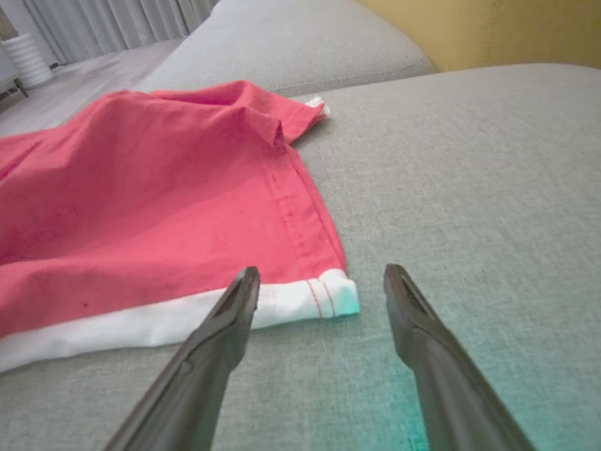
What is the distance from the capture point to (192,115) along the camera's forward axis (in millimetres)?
189

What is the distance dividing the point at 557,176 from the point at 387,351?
0.150 metres

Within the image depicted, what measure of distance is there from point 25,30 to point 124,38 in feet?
2.613

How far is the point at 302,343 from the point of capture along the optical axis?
123 mm

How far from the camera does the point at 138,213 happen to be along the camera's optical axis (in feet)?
0.600

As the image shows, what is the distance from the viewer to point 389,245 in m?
0.151

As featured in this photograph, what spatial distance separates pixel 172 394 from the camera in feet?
0.207

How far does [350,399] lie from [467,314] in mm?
58

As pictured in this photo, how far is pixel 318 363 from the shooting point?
0.116m

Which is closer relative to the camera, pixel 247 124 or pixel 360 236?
pixel 360 236

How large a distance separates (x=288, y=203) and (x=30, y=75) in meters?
3.464

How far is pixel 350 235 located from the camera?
160 mm

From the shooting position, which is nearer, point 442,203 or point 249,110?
point 442,203

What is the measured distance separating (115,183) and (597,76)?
435mm

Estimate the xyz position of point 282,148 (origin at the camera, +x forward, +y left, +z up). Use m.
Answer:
(0.208, 0.012, 0.050)

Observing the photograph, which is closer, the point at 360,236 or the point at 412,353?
the point at 412,353

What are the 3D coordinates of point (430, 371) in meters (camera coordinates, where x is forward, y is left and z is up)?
(0.069, -0.031, -0.034)

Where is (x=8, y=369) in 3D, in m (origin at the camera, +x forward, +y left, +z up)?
(0.131, 0.128, -0.063)

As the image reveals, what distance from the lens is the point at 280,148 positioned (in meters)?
0.208

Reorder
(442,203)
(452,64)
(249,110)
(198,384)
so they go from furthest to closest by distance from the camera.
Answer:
(452,64), (249,110), (442,203), (198,384)

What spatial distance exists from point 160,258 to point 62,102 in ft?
8.550

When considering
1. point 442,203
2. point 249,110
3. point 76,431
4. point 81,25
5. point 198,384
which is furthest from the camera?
point 81,25

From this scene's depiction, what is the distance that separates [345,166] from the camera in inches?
8.15
